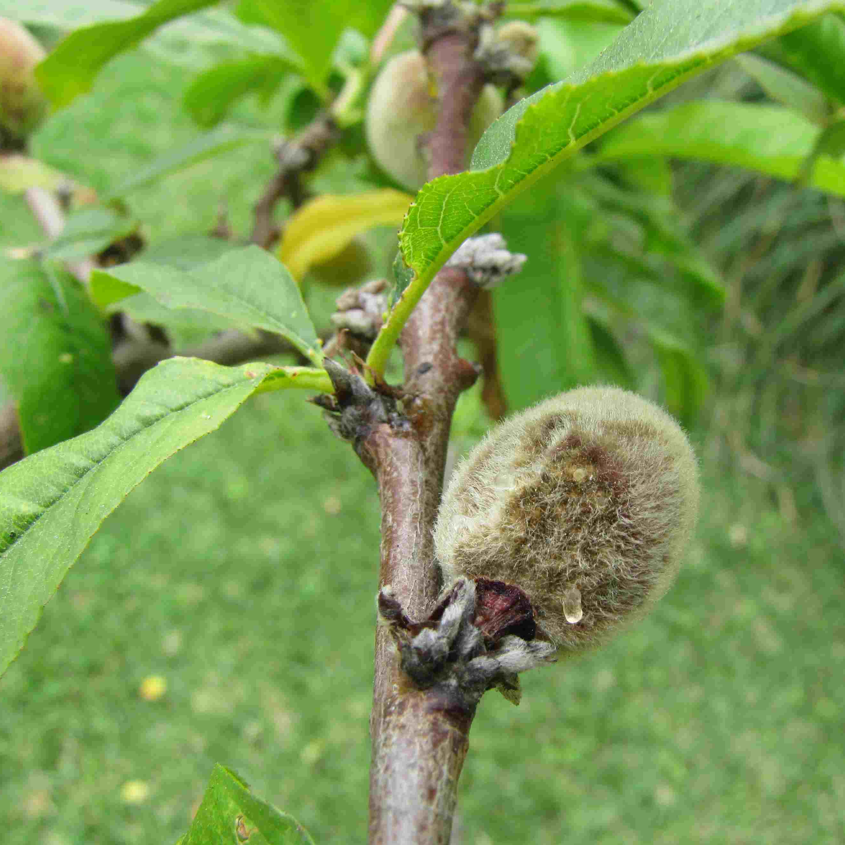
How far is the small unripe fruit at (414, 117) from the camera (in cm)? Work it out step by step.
Endpoints: (492, 86), (406, 189)
Actual span ~ 2.1 cm
Apparent span = sqrt((492 - 406)**2 + (189 - 86)**2) = 134 px
Focal length ~ 1200 px
Depth = focal length * actual span / apparent span = 1200 * 2.1 / 134 = 18.8 cm
